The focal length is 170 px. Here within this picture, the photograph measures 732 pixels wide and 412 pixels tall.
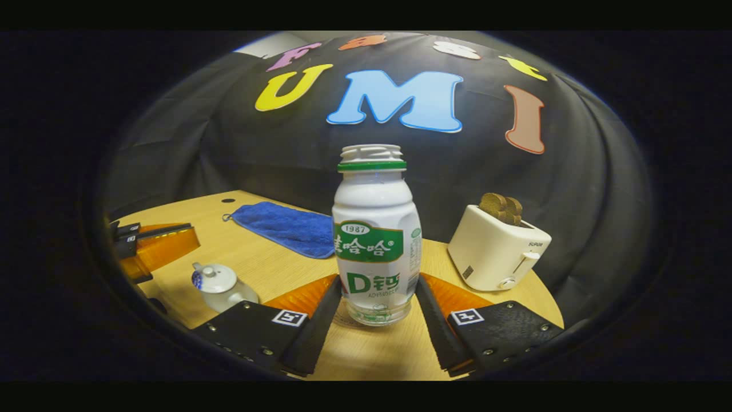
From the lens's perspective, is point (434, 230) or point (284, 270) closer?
point (284, 270)

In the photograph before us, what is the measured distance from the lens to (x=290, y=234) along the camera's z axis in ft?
1.14

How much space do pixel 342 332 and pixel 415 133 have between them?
46.7cm

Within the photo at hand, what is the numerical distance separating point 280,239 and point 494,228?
0.41 metres

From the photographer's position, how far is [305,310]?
0.272 ft

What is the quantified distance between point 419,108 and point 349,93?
208 mm

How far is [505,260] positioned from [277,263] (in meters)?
0.39

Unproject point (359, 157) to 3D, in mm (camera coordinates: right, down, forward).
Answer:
(-4, -41, 95)

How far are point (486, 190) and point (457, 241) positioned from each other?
0.569 feet

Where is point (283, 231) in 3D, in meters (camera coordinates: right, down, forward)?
(-0.184, 0.029, 0.354)

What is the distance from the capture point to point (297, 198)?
556 millimetres

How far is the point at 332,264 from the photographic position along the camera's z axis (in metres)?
0.30

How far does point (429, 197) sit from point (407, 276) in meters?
0.34

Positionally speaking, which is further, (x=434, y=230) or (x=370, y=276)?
(x=434, y=230)

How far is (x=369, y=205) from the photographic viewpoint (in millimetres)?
93

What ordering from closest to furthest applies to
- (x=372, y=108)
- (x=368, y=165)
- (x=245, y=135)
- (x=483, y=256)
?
(x=368, y=165) < (x=483, y=256) < (x=372, y=108) < (x=245, y=135)

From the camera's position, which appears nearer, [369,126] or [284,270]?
[284,270]

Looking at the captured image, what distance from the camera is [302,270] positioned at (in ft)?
0.89

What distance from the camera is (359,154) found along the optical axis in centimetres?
9.4

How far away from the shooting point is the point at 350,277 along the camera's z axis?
0.11 m

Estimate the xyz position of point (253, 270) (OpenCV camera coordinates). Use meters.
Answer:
(-0.193, 0.099, 0.232)

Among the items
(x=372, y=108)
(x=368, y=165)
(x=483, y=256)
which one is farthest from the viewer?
(x=372, y=108)

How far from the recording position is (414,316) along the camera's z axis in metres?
0.20
